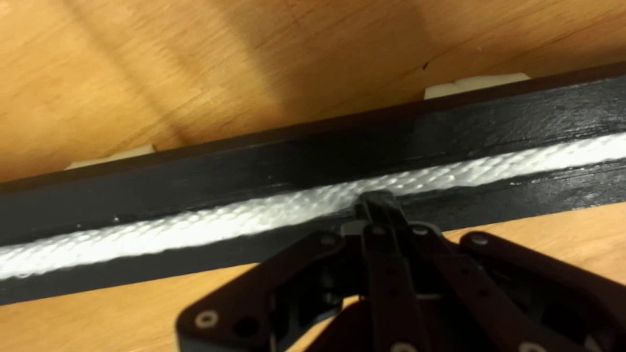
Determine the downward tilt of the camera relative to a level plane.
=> 58 degrees
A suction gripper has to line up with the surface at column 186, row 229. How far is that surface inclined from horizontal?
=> 2 degrees
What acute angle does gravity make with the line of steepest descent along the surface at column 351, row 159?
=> 88 degrees
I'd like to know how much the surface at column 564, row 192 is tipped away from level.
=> 0 degrees
